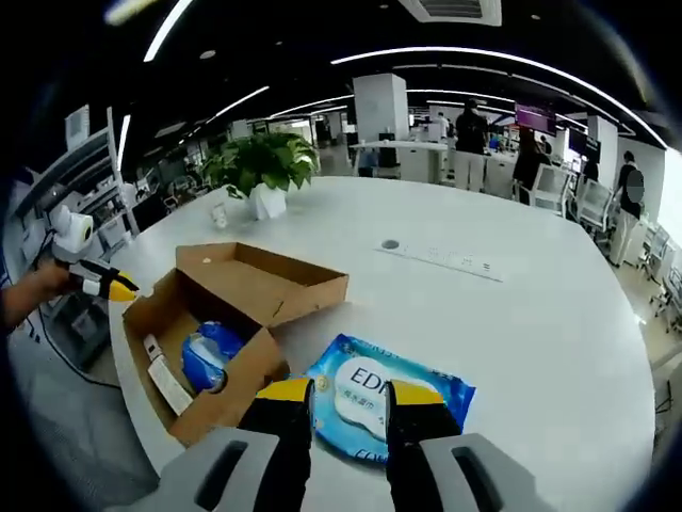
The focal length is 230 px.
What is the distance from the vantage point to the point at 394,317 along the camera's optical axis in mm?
323

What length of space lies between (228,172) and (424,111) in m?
6.634

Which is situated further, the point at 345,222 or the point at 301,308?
the point at 345,222

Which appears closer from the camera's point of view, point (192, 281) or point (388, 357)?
point (388, 357)

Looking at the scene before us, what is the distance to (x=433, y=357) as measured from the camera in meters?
0.260

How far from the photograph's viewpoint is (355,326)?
0.316 metres

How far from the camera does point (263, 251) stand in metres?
0.414

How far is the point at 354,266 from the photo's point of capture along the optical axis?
0.437 meters

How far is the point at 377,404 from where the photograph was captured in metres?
0.186

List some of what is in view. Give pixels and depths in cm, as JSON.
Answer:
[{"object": "blue wipes pack", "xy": [358, 397], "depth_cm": 19.5}, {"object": "box", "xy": [266, 277], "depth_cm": 38.2}, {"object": "flat socket plate", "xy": [437, 256], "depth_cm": 43.8}]

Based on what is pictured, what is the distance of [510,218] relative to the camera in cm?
58.9

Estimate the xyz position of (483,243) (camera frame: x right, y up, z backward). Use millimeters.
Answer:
(315, 75, -467)

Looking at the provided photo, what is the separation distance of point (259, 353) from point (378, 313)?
0.616ft

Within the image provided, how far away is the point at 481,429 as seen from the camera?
0.171 meters

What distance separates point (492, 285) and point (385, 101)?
18.350 feet

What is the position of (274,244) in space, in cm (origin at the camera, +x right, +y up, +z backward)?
(-19.3, 7.7, -54.7)

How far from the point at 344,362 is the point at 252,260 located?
1.006 ft

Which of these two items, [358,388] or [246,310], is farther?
[246,310]
